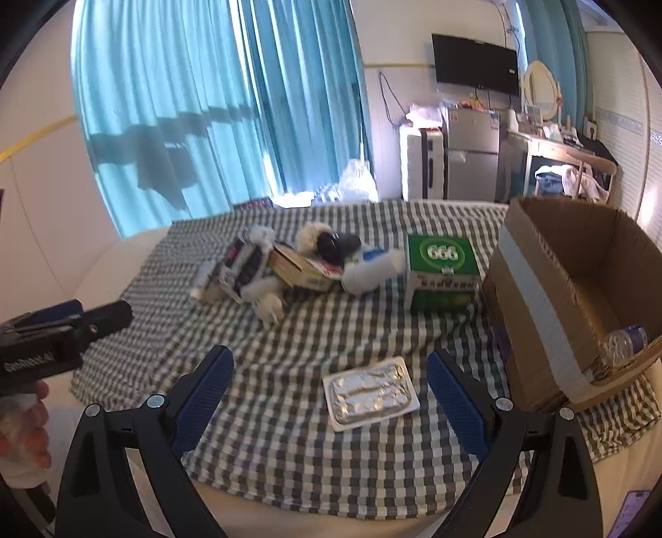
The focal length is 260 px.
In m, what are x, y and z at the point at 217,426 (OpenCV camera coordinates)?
(-0.135, 0.176, 0.243)

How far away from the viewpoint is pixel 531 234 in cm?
19.0

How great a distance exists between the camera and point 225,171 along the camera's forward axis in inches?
63.26

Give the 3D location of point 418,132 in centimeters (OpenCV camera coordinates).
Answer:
(56.5, -94.8, 139.7)

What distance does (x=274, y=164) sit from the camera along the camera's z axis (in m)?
2.112

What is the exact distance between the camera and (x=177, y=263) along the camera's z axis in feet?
1.732

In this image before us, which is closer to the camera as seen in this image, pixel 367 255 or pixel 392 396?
pixel 392 396

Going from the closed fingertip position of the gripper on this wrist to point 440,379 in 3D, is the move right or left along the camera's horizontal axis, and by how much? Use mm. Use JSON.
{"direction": "right", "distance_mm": 46}

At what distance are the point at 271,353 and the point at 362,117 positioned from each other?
2.044 m

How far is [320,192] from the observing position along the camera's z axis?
187.0 centimetres

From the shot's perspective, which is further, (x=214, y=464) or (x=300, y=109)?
(x=300, y=109)

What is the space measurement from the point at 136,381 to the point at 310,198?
2053 millimetres

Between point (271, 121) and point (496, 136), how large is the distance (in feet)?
5.887

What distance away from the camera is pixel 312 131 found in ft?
6.311

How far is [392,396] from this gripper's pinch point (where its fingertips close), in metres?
0.166

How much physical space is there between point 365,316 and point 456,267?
135 millimetres

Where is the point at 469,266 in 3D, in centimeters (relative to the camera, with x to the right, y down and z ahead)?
(17.0, -1.4, 28.1)

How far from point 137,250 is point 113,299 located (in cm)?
22.3

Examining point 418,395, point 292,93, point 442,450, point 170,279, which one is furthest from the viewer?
point 292,93

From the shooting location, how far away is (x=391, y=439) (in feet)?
0.709

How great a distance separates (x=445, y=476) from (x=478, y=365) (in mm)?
140

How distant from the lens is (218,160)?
1.398 m

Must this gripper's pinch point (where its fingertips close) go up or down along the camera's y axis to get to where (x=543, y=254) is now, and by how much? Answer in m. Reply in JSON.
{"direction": "up", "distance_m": 0.057}

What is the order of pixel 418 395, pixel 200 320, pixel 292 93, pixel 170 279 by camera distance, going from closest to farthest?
pixel 418 395
pixel 200 320
pixel 170 279
pixel 292 93

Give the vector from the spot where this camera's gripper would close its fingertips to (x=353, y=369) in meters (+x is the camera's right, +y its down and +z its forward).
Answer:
(0.025, 0.070, 0.155)

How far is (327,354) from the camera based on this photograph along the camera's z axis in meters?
0.314

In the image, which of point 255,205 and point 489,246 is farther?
point 255,205
